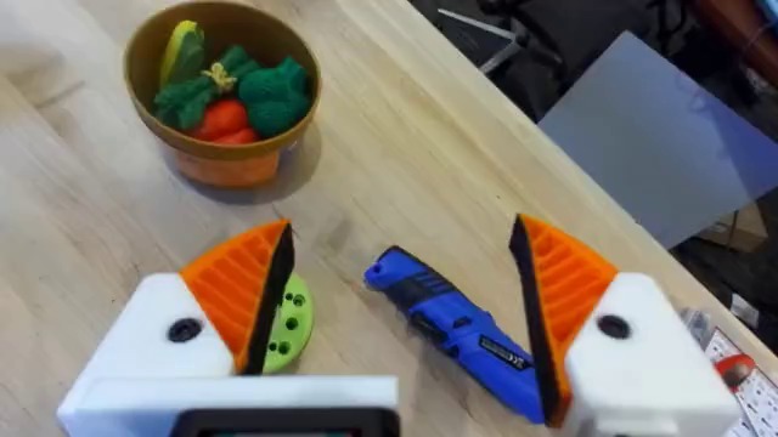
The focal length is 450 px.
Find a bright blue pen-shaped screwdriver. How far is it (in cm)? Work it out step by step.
Pixel: (456, 330)
Endpoints: (448, 354), (486, 311)
Size in the image = sqrt((486 - 448)**2 + (354 - 311)**2) = 57 px
Real size ~ 4.9 cm
Depth = focal length * real size / size in the image = 450 * 4.9 / 57 = 38.7 cm
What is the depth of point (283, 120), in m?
0.354
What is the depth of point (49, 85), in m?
0.396
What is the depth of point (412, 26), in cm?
56.2
